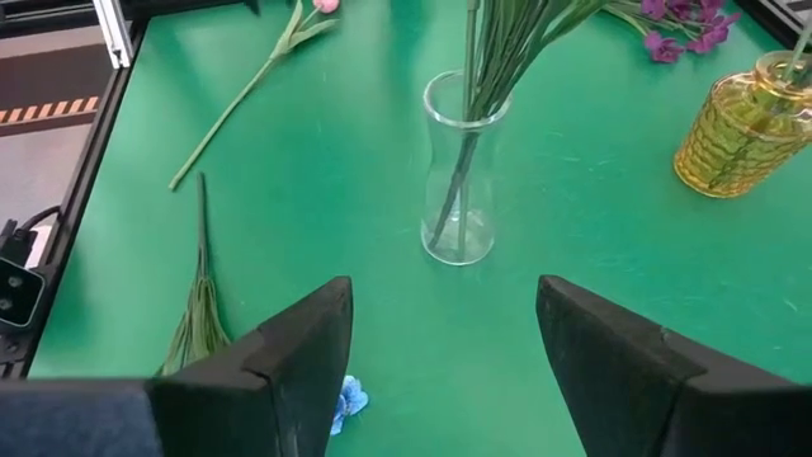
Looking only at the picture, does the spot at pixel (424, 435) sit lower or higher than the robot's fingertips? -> In the picture, the spot at pixel (424, 435) appears lower than the robot's fingertips.
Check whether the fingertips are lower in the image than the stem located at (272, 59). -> Yes.
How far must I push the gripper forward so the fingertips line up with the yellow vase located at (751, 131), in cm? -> Close to 19.4cm.
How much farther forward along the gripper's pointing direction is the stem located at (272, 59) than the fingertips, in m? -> Around 0.408m to go.
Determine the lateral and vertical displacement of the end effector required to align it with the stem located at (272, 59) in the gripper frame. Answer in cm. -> Move the gripper 16.2cm left and 6.9cm up.
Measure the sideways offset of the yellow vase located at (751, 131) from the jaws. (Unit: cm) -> Should be 23.2cm right.
